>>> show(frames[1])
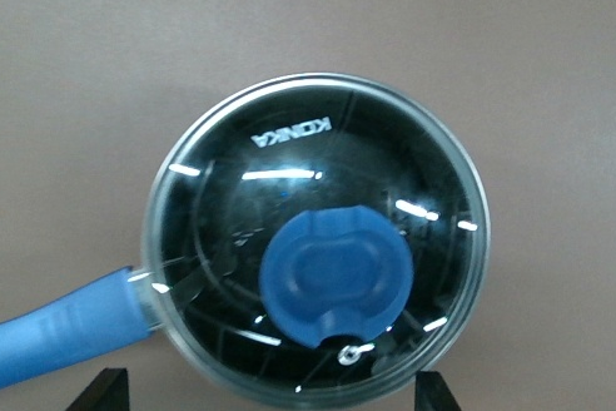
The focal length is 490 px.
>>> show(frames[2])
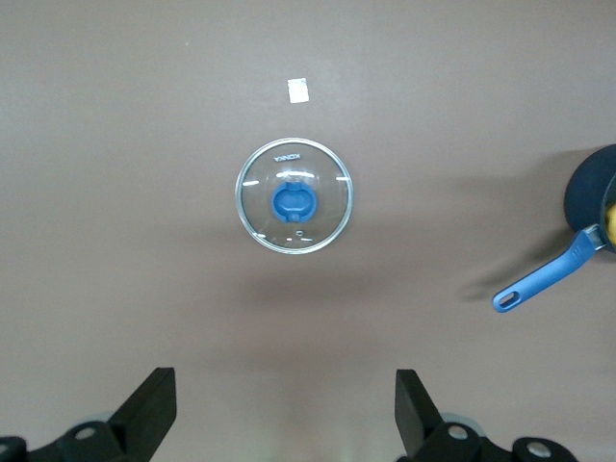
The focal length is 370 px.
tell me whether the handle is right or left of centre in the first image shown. Left.
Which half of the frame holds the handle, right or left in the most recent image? Right.
